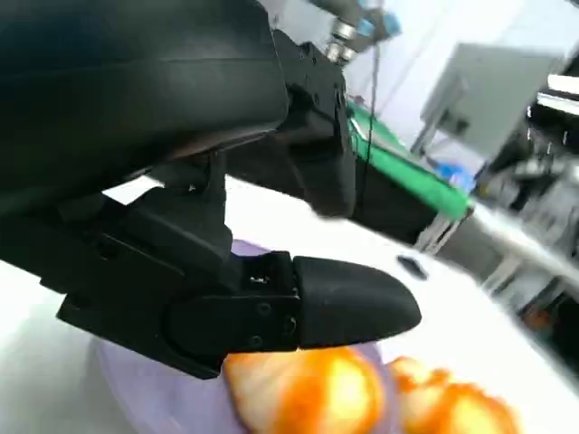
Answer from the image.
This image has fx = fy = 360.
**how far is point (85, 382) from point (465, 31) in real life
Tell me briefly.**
Somewhere around 229.4 cm.

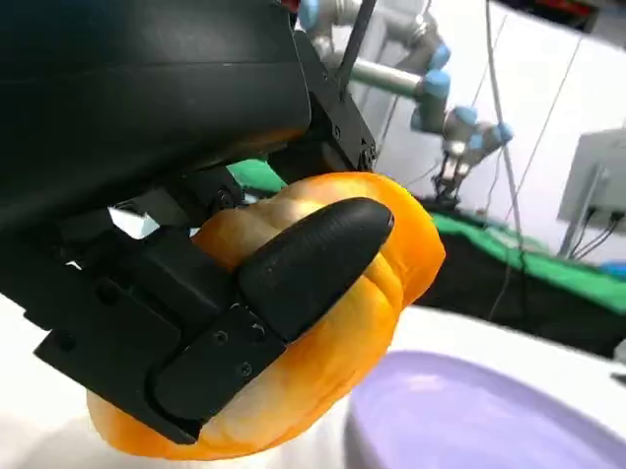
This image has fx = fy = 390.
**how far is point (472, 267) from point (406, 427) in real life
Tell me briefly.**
Somewhere around 59.7 cm.

